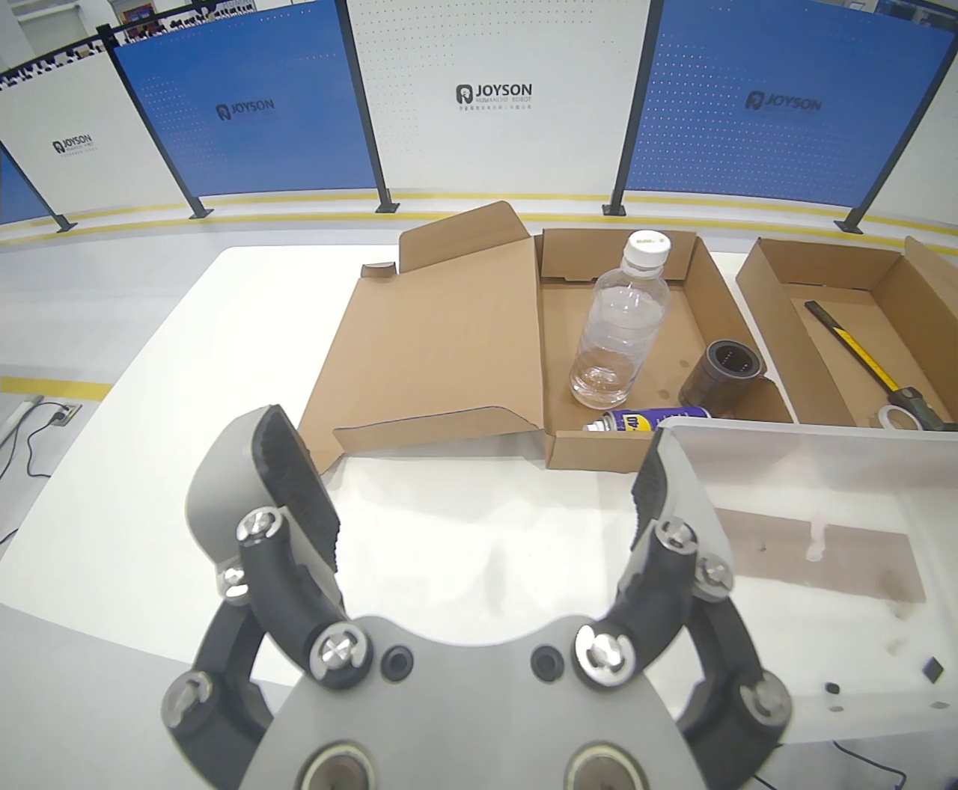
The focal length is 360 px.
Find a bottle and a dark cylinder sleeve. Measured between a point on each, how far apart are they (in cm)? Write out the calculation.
Bottle: pixel (630, 303), depth ≈ 28.2 cm
Dark cylinder sleeve: pixel (730, 366), depth ≈ 35.1 cm
Difference in the image plane ≈ 13.9 cm
Depth difference = 35.1 - 28.2 = 6.9 cm
Straight-line distance = √(difference in the image plane² + depth difference²) = √(13.9² + 6.9²) = 15.5 cm
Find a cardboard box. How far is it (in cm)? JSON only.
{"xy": [464, 344], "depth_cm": 40.2}
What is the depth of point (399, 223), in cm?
225.1
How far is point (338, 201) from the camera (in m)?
2.418
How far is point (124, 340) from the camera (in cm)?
175.5
